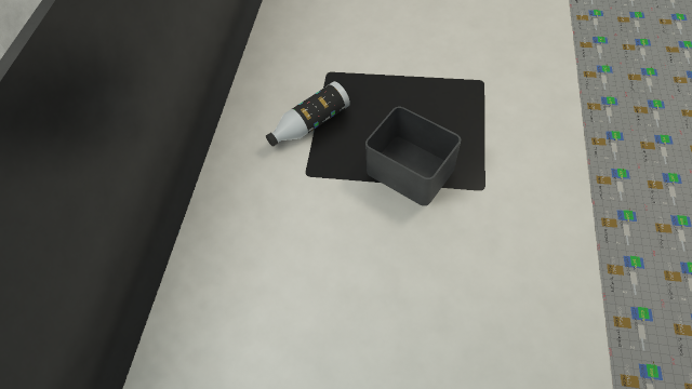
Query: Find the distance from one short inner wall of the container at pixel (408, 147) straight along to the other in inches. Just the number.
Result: 6
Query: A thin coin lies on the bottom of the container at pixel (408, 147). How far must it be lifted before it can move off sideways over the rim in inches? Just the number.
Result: 4
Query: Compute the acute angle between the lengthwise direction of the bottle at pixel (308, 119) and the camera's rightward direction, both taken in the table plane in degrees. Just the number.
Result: 39
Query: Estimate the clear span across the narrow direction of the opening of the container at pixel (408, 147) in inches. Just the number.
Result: 5
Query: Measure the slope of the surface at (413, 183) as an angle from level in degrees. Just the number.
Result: 90
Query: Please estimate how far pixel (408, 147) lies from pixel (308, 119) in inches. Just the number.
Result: 9
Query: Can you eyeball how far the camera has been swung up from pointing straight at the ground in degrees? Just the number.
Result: 31
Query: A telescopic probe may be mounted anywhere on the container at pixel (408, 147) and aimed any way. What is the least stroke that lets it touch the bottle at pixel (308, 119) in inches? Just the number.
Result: 5
